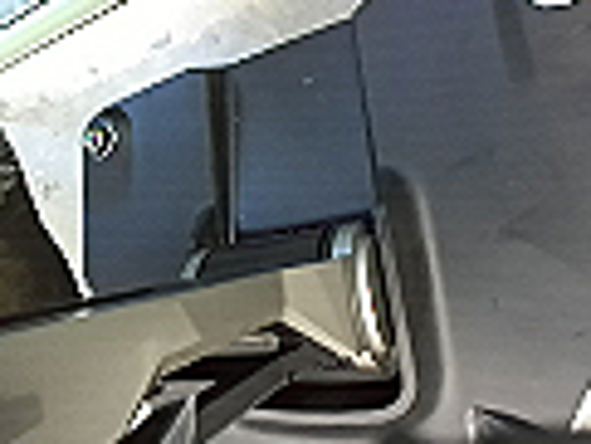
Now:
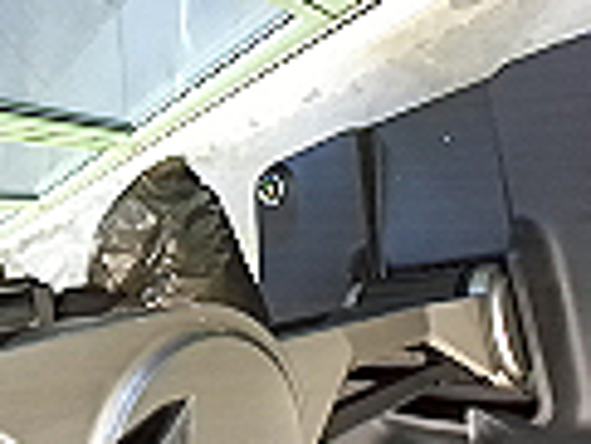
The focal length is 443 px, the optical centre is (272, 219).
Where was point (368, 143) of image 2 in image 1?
[221, 87]
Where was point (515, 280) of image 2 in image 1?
[382, 240]
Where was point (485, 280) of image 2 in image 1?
[349, 241]
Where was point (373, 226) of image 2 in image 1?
[224, 183]
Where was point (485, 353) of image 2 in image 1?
[348, 328]
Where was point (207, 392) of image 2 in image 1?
out of view
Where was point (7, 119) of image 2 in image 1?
out of view
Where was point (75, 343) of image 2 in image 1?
out of view
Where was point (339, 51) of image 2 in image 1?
out of view
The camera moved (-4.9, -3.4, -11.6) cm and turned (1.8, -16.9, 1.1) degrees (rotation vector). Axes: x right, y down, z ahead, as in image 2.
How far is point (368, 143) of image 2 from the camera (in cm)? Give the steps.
In image 1: (221, 87)
Lens distortion: small
Corrected for the turn = (221, 87) rotated by (-1.8, 16.9, -1.1) degrees = (350, 101)
Parallax in y = 101 − 143 = -42 px
Pixels from centre = 101 − 219 = -118 px
Depth = (focal length × move down − pixels from centre × move ahead) / parallax = (443 × (-3.4) − (-118) × (-11.6)) / (-42) = (-1506.2 − 1368.8) / (-42) = -2875 / (-42) = 68.5 cm
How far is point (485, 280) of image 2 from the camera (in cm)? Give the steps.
In image 1: (349, 241)
Lens distortion: small
Corrected for the turn = (349, 241) rotated by (-1.8, 16.9, -1.1) degrees = (496, 255)
Parallax in y = 255 − 280 = -25 px
Pixels from centre = 255 − 219 = 36 px
Depth = (focal length × move down − pixels from centre × move ahead) / parallax = (443 × (-3.4) − 36 × (-11.6)) / (-25) = (-1506.2 − (-417.6)) / (-25) = -1088.6 / (-25) = 43.5 cm
